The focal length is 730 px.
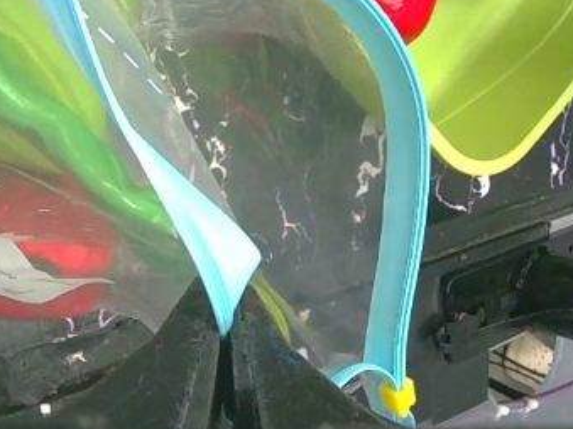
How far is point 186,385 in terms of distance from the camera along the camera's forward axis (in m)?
0.09

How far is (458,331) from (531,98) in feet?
0.59

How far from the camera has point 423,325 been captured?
53.6 centimetres

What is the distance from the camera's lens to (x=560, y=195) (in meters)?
0.62

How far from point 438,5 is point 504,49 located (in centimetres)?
5.8

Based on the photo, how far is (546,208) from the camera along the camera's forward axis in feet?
2.01

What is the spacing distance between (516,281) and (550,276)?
0.03 metres

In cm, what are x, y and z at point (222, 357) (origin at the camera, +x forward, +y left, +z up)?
(11.7, 1.0, -2.3)

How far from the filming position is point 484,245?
0.57 metres

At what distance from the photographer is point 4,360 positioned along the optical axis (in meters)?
0.36

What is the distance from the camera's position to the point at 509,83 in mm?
489

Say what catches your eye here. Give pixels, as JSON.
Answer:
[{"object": "light-blue zipper", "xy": [401, 135]}]

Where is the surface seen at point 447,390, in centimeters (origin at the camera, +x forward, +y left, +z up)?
(56.7, -12.1, -13.5)

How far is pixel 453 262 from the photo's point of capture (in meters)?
0.54
